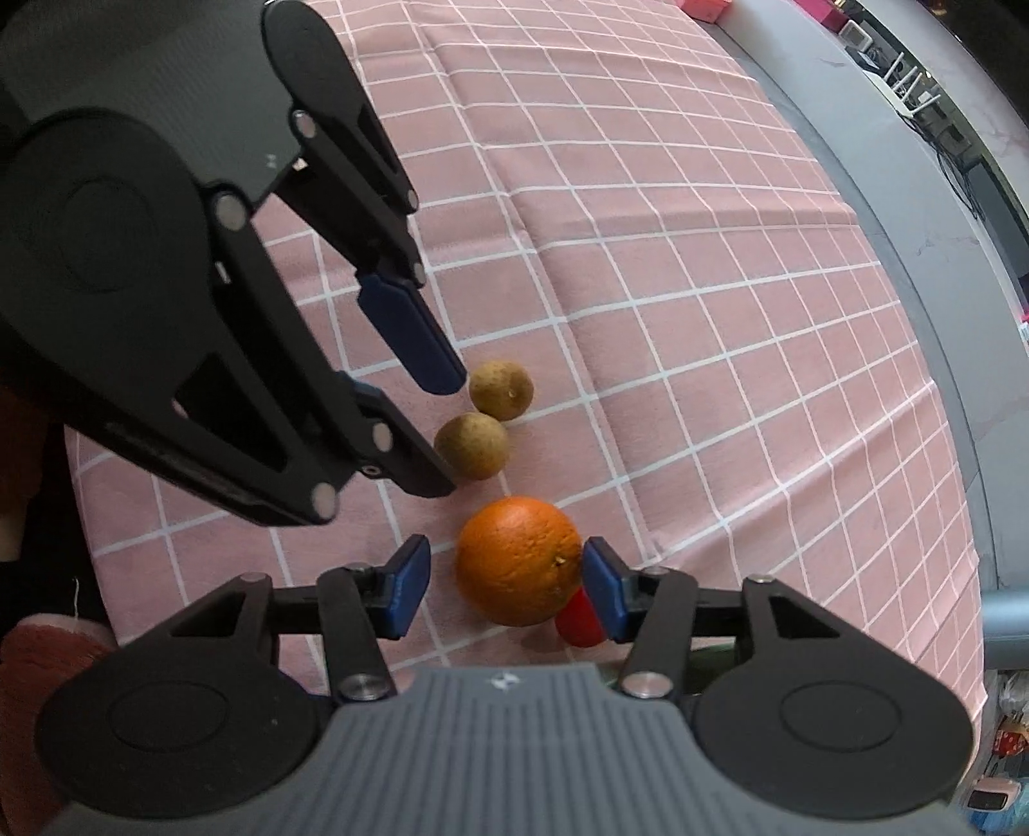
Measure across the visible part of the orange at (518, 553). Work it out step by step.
Actual size ≈ 4.4 cm
Edges: (515, 626), (521, 496)
Size in pixels = sqrt((521 - 515)^2 + (626 - 496)^2) = 130 px
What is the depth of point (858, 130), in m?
0.962
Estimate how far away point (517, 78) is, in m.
0.256
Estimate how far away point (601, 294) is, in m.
0.223
